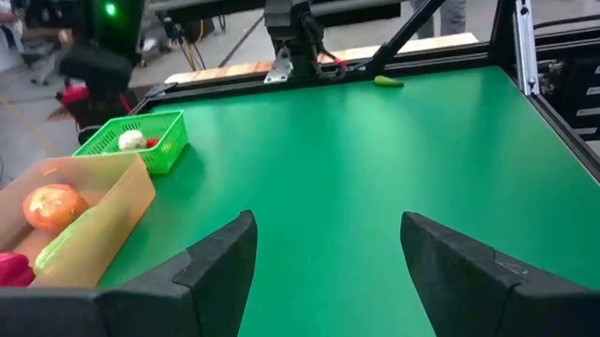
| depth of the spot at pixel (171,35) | 100.0 centimetres |
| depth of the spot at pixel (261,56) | 299.4 centimetres |
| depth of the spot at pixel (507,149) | 38.0 centimetres |
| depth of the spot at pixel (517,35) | 47.2 centimetres |
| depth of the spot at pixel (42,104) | 335.0 centimetres |
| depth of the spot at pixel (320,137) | 47.7 centimetres |
